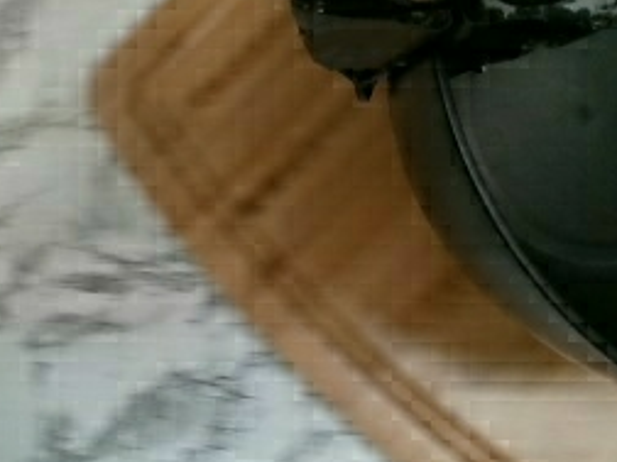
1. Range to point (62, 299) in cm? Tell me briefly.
About 28.9 cm.
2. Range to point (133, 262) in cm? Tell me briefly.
About 29.1 cm.
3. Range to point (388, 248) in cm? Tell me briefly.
About 27.8 cm.
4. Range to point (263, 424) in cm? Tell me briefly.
About 28.5 cm.
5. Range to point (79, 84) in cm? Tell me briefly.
About 30.1 cm.
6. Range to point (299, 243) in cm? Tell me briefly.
About 27.7 cm.
